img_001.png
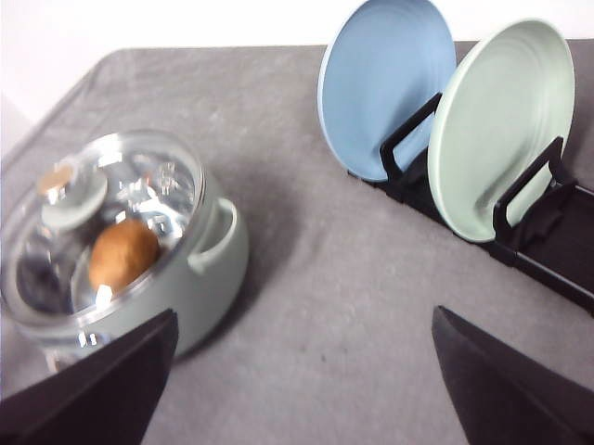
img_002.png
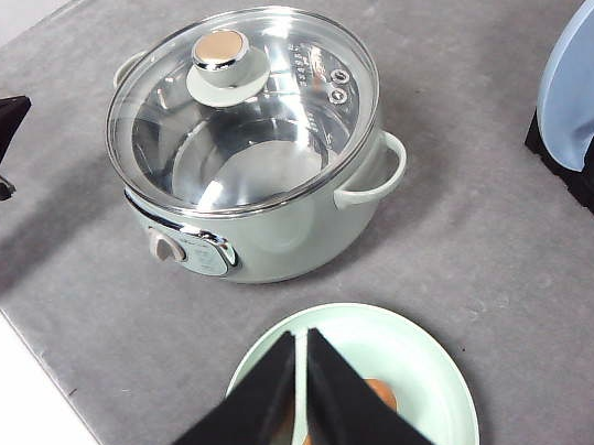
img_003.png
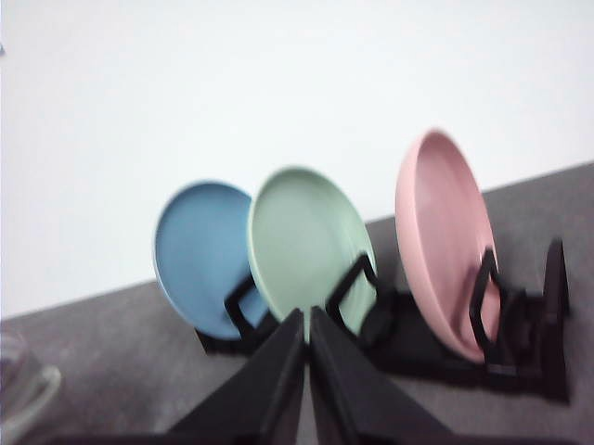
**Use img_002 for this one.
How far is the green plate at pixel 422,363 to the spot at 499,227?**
0.161 m

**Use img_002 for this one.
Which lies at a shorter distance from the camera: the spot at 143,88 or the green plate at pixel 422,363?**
the green plate at pixel 422,363

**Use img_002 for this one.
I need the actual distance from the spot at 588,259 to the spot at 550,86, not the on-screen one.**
0.163 m

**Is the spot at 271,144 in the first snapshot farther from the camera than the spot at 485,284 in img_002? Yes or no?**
yes

